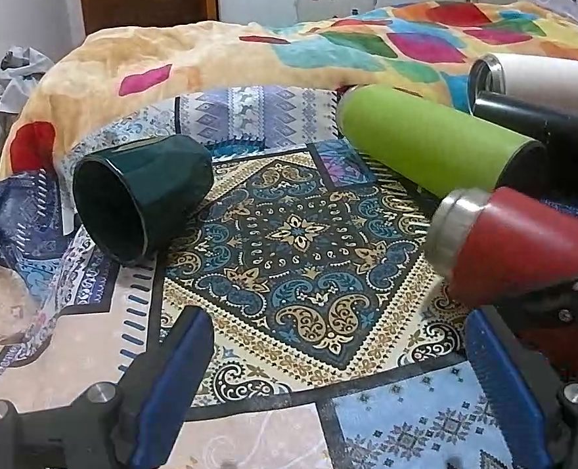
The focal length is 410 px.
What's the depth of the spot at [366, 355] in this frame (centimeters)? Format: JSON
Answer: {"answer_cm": 18}
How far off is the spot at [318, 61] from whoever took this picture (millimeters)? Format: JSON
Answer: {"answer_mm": 580}
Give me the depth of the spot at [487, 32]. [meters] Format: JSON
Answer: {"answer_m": 0.87}
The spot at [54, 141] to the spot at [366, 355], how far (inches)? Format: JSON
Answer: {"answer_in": 24}
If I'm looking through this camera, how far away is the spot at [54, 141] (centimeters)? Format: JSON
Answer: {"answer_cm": 56}
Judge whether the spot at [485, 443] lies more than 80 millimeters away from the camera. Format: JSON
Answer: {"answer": true}
